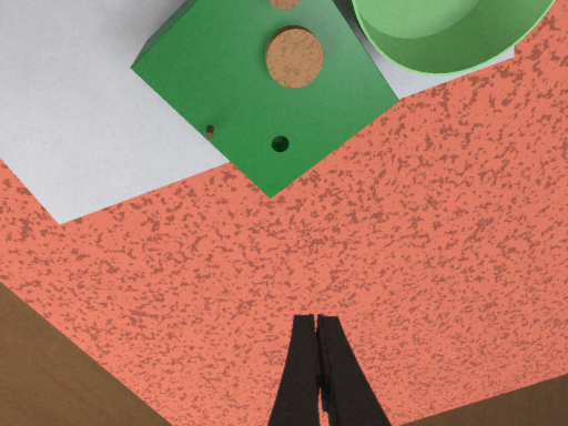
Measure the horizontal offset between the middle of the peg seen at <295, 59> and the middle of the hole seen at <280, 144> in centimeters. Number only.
5.8
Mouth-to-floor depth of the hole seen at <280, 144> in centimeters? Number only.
1.5
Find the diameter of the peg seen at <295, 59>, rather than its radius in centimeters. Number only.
3.3
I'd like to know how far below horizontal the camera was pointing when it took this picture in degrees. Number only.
54
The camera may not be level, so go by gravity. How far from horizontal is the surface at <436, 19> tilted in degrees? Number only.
0
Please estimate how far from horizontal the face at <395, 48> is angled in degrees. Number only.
79
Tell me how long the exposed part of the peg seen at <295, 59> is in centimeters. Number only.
1.0
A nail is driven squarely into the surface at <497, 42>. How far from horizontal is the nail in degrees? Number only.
4
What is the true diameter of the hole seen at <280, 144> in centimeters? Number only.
1.2
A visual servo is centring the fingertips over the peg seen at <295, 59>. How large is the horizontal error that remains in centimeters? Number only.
3.5
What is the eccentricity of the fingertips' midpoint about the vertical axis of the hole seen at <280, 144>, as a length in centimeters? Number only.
2.9
